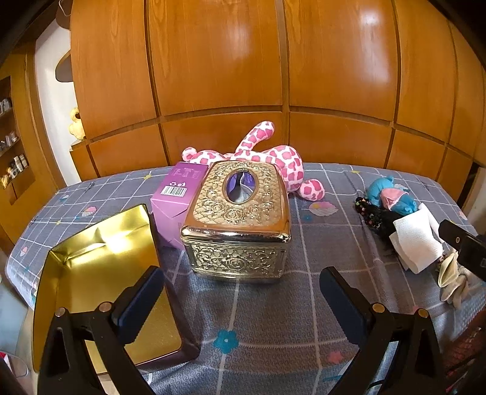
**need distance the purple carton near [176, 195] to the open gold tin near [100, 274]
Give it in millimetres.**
Straight line: 213 mm.

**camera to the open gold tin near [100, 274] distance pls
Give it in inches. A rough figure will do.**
10 in or so.

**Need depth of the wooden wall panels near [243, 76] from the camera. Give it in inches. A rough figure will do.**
Maybe 16 in.

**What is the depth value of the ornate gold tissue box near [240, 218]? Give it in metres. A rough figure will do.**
Its depth is about 0.19 m.

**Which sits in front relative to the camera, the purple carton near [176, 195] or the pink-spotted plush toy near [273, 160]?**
It's the purple carton.

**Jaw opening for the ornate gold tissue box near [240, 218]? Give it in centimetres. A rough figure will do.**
I'd say 11 cm.

